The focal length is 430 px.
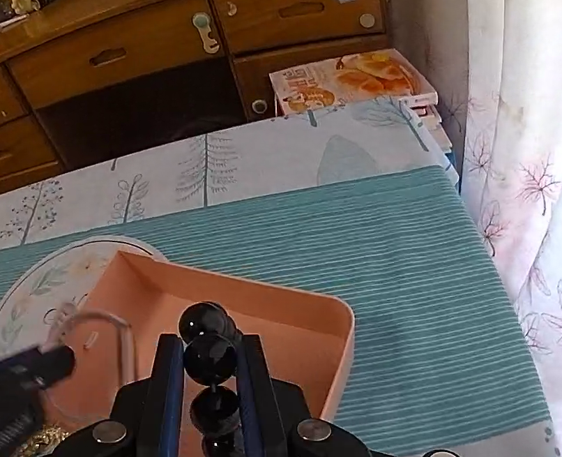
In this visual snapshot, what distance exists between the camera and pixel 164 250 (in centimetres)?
38.5

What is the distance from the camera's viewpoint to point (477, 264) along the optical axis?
0.313 metres

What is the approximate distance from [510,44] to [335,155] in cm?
23.4

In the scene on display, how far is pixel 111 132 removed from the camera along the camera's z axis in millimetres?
954

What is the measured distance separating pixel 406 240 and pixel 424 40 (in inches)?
25.73

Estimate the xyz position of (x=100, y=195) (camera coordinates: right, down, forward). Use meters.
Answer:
(-0.207, -0.039, 0.462)

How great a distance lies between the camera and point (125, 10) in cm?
73.6

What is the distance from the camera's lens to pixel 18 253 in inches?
16.78

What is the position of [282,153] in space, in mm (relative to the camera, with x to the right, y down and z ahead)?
(3, -78, 446)

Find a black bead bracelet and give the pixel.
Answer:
(213, 359)

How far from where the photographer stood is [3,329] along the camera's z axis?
13.89 inches

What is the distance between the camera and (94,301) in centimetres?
28.5

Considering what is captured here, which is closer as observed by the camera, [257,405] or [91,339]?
[257,405]

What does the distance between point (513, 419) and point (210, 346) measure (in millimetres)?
229

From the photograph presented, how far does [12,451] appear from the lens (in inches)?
4.84

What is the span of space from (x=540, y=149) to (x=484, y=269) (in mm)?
178

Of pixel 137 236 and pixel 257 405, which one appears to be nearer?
pixel 257 405

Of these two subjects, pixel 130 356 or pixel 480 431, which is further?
pixel 130 356

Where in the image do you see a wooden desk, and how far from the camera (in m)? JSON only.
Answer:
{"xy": [159, 44], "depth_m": 0.800}
